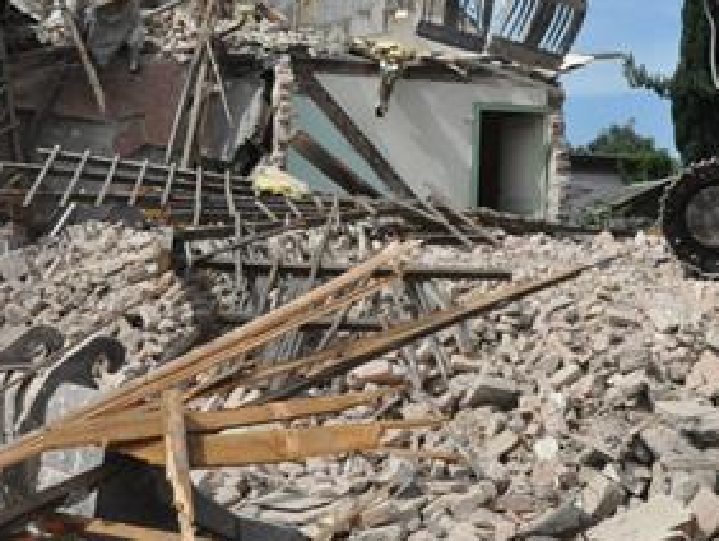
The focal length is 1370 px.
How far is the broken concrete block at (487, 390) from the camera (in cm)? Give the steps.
Edge pixels: (463, 390), (522, 394)
True span ≈ 28.4 cm
Apparent span = sqrt((522 - 463)^2 + (394 - 390)^2) = 59 px
Depth = focal length * true span / apparent span = 1370 * 28.4 / 59 = 659.5 cm
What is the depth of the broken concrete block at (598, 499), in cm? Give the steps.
Edge pixels: (618, 476), (587, 518)
True span ≈ 21.4 cm
Apparent span = sqrt((618 - 587)^2 + (518 - 476)^2) = 52 px
Depth = focal length * true span / apparent span = 1370 * 21.4 / 52 = 563.8 cm
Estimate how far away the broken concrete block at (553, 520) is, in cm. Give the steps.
Edge pixels: (522, 538), (583, 508)
True span ≈ 26.8 cm
Apparent span = sqrt((583 - 522)^2 + (538 - 508)^2) = 68 px
Depth = focal length * true span / apparent span = 1370 * 26.8 / 68 = 539.9 cm
